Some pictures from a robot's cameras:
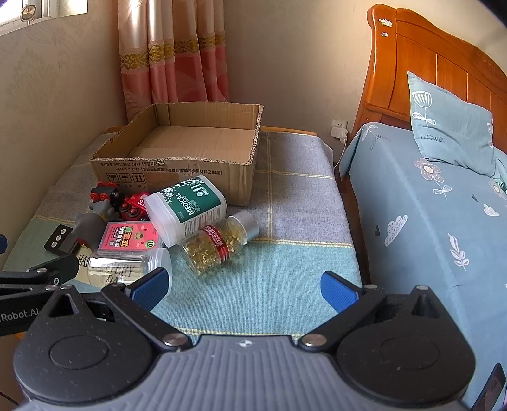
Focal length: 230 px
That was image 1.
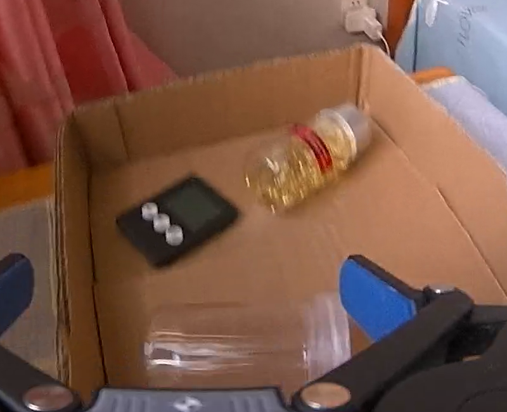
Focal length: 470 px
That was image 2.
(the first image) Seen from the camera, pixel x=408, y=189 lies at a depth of 0.610 meters.
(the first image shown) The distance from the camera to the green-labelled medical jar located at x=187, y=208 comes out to 0.261 meters.
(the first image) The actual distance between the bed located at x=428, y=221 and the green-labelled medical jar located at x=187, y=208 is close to 0.620 meters.
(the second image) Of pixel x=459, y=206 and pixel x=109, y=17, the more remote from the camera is pixel x=109, y=17.
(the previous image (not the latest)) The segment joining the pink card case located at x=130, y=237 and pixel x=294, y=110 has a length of 1.131 meters.
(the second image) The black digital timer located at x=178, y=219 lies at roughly 0.312 meters from the camera.
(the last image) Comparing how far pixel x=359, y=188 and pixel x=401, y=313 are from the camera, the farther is pixel x=359, y=188.
